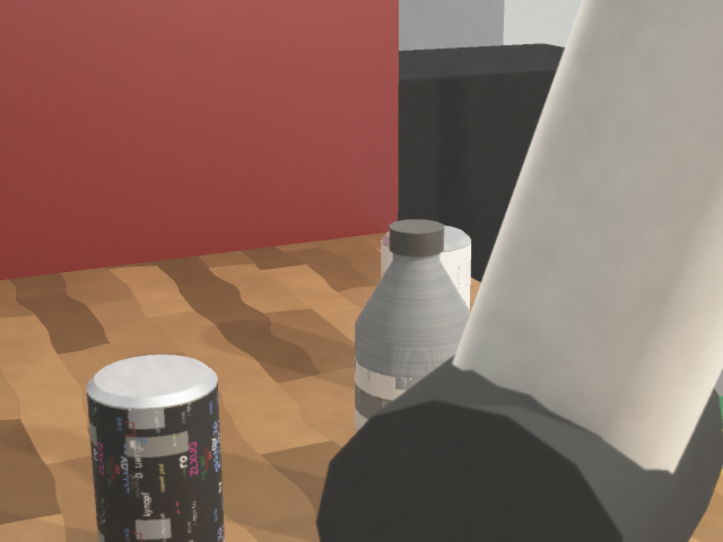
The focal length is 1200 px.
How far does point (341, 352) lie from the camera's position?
986 millimetres

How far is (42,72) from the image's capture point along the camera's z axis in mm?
1146

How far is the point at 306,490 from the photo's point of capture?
2.477 ft

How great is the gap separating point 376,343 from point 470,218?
124.6cm

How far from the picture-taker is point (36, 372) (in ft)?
3.120

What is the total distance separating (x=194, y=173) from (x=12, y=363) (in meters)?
0.336

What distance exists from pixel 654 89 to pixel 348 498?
0.152 m

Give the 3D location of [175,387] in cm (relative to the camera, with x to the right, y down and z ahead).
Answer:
(-9.3, 5.8, 60.1)

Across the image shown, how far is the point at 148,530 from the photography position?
23.88 inches

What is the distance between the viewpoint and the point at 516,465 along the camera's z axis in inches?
13.02

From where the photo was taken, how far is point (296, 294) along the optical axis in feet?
3.727

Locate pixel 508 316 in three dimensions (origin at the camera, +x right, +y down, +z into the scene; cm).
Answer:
(4.3, 1.3, 34.5)

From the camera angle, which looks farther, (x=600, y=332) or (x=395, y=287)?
(x=395, y=287)

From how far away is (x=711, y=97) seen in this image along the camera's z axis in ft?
0.972

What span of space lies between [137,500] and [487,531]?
303mm

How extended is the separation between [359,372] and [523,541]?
327 millimetres

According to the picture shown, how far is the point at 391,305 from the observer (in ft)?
2.105

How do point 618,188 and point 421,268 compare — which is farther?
point 421,268

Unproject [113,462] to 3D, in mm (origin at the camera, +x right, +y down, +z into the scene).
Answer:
(-123, 95, 600)
